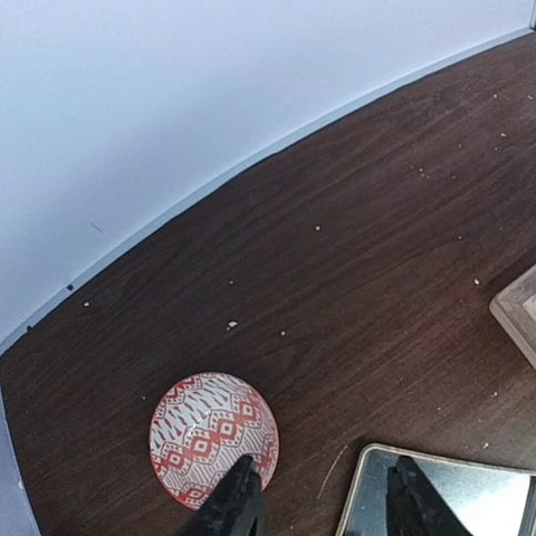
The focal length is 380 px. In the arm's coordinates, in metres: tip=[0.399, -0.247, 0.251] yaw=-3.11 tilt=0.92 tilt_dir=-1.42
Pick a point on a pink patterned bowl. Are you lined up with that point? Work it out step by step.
Pink patterned bowl: at (212, 419)
Where the gripper would land if lowered vertically: (364, 465)
Gap right in the image ≈ -0.139 m
Gap up in the image ≈ 0.039 m
Image right, in the arm's axes = (cos(yaw), sin(yaw)) = (cos(-3.11), sin(-3.11)) = (-1.000, -0.032)
Image up, in the arm's axes = (-sin(yaw), cos(yaw)) = (0.032, -1.000)
Move = gap right × image right + gap up × image up = -0.139 × (-1.000, -0.032) + 0.039 × (0.032, -1.000) = (0.140, -0.035) m
Target = tip + move = (0.399, -0.247) + (0.140, -0.035) = (0.539, -0.282) m
Distance to move = √(0.140² + (-0.035)²) = 0.144 m
Lined up (within 0.02 m)? 0.144 ≥ 0.02, so no
